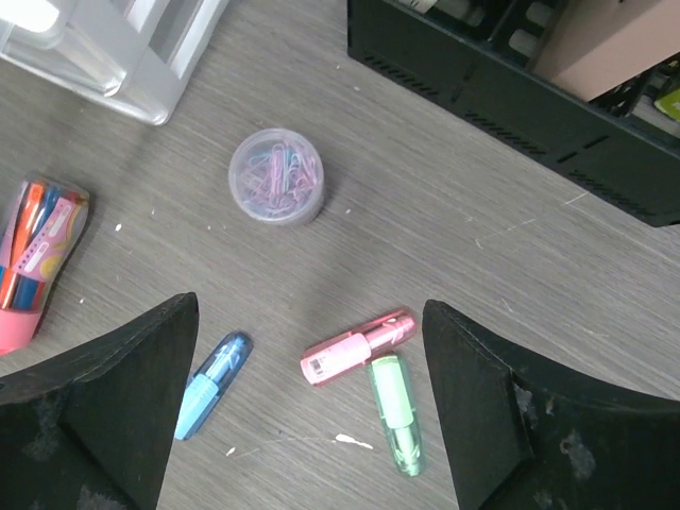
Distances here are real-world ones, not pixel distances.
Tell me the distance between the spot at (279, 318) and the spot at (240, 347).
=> Roughly 4 centimetres
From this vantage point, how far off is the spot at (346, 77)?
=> Roughly 34 centimetres
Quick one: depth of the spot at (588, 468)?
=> Roughly 6 centimetres
